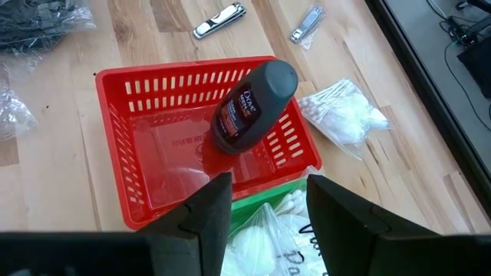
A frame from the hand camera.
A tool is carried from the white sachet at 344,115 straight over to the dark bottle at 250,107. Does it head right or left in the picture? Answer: Left
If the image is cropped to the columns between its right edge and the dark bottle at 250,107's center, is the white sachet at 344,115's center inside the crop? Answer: Yes
